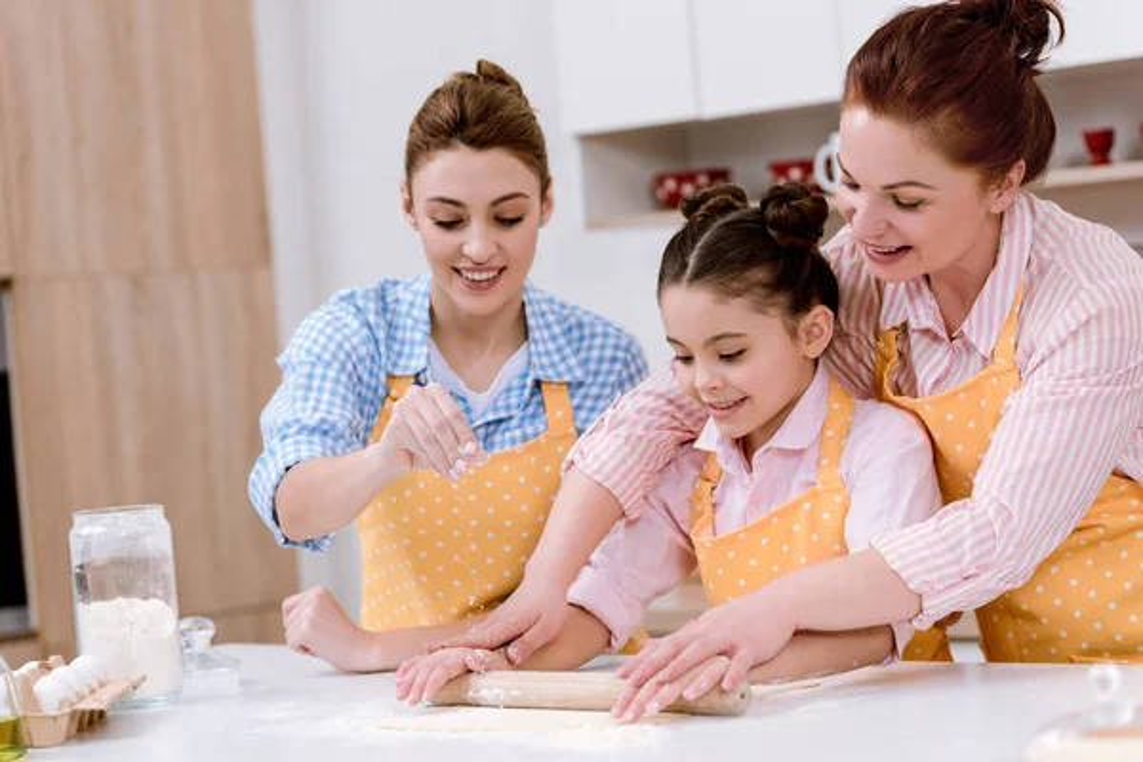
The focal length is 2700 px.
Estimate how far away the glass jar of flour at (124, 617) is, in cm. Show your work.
Edges: (116, 507), (132, 706)
True size ≈ 20.3 cm
Size in pixels = √((132 - 116)² + (706 - 507)²) = 200 px
Distance from the camera = focal length × true size / size in pixels = 2700 × 20.3 / 200 = 274.1 cm
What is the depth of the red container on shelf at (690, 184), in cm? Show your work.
Edges: (651, 187), (731, 180)
True size ≈ 13.5 cm
Size in pixels = √((731 - 651)² + (187 - 180)²) = 80 px
Distance from the camera = focal length × true size / size in pixels = 2700 × 13.5 / 80 = 455.6 cm
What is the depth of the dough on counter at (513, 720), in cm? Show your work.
Edges: (380, 720), (687, 718)
True size ≈ 28.7 cm
Size in pixels = √((687 - 380)² + (720 - 718)²) = 307 px
Distance from the camera = focal length × true size / size in pixels = 2700 × 28.7 / 307 = 252.4 cm
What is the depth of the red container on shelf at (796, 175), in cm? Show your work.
Edges: (767, 168), (814, 173)
True size ≈ 7.7 cm
Size in pixels = √((814 - 767)² + (173 - 168)²) = 47 px
Distance from the camera = focal length × true size / size in pixels = 2700 × 7.7 / 47 = 442.3 cm
